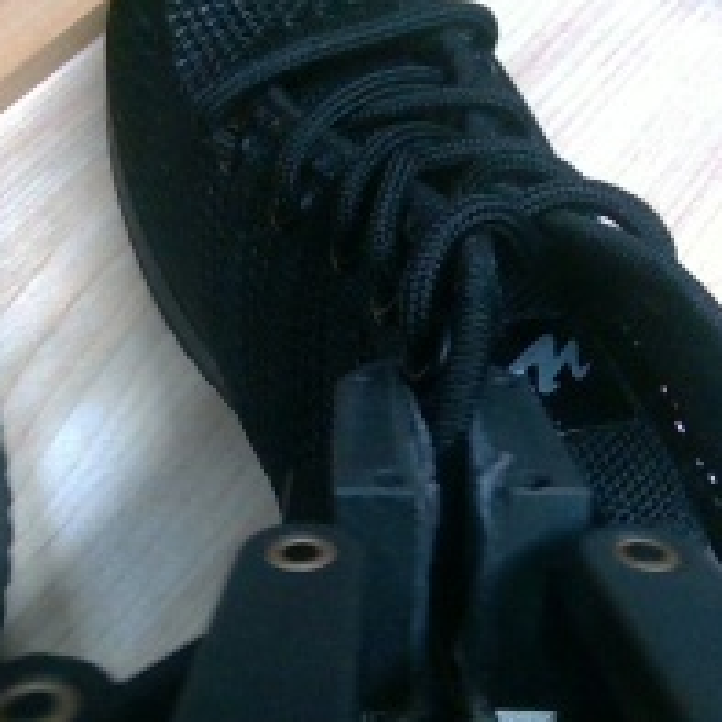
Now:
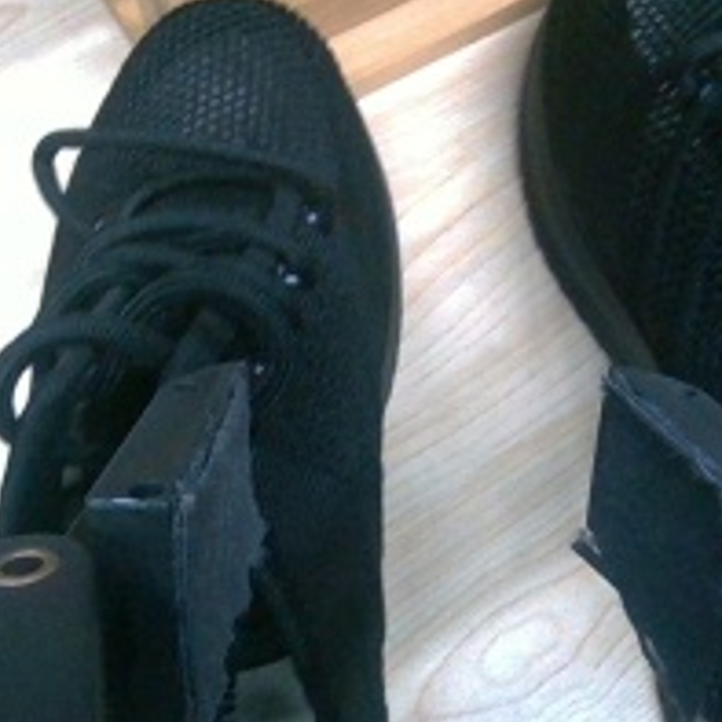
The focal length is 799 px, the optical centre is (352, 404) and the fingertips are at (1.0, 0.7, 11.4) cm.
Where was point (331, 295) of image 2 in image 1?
out of view
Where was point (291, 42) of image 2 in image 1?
out of view
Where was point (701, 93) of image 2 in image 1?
[242, 151]
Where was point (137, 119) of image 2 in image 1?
out of view
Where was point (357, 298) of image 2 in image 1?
out of view
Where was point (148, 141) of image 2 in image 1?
out of view
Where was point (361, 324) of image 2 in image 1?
out of view
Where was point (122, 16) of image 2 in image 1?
out of view
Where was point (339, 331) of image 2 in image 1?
out of view
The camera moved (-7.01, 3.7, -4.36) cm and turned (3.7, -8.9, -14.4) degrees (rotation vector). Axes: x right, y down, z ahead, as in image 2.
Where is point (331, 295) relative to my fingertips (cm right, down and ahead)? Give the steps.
Match in image 1: out of view, so can't triangulate
Depth ≈ 17.4 cm
Right of the camera = (x - centre x) * depth / focal length = (331 - 352) * 17.4 / 799 = -0.5 cm
Down from the camera = (y - centre y) * depth / focal length = (295 - 404) * 17.4 / 799 = -2.4 cm
Offset = (right, down, depth) - fingertips = (-0.5, -2.4, 17.4) - (1.0, 0.7, 11.4) = (-1.5, -3.1, 6.0) cm
Between the fingers? no
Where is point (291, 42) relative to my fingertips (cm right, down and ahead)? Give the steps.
Match in image 1: out of view, so can't triangulate
Depth ≈ 21.5 cm
Right of the camera = (x - centre x) * depth / focal length = (291 - 352) * 21.5 / 799 = -1.6 cm
Down from the camera = (y - centre y) * depth / focal length = (42 - 404) * 21.5 / 799 = -9.7 cm
Offset = (right, down, depth) - fingertips = (-1.6, -9.7, 21.5) - (1.0, 0.7, 11.4) = (-2.6, -10.4, 10.1) cm
Between the fingers? no
